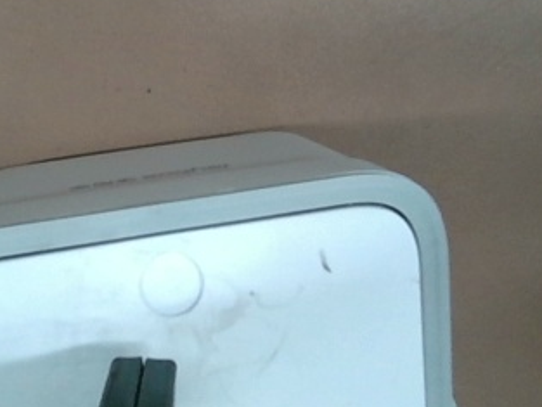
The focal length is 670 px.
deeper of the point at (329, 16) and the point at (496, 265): The point at (496, 265).
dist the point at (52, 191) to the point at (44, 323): 5 cm.
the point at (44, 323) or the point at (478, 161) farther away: The point at (478, 161).
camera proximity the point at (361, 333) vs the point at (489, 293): The point at (361, 333).
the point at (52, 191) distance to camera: 20 cm.
